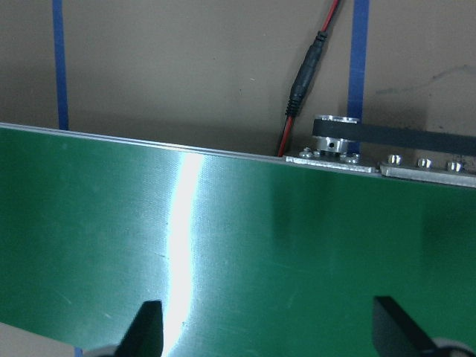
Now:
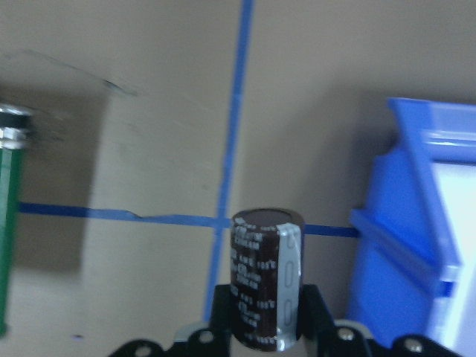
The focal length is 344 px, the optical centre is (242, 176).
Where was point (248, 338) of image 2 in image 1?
moved
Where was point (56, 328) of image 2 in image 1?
out of view
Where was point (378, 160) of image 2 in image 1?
out of view
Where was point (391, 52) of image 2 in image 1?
out of view
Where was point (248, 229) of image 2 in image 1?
moved
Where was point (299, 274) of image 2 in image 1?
moved
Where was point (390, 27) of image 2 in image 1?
out of view
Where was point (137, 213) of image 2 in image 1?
out of view
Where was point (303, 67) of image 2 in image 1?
out of view
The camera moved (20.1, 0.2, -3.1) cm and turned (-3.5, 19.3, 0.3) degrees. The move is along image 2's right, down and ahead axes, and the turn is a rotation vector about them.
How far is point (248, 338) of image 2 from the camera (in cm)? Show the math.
Match in image 1: it moved, so can't triangulate
Estimated depth ≈ 13.9 cm
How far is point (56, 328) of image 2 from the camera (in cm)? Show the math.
Match in image 1: out of view, so can't triangulate
Estimated depth ≈ 32.8 cm
